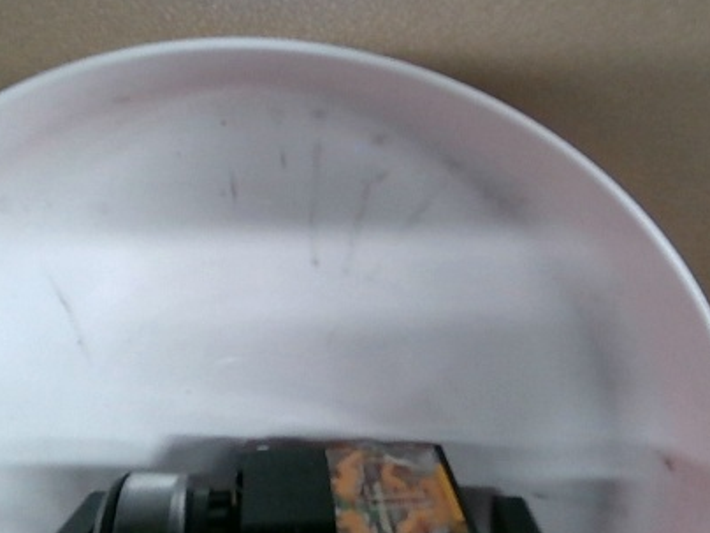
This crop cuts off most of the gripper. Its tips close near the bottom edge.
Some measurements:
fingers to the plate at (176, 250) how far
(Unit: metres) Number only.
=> 0.08
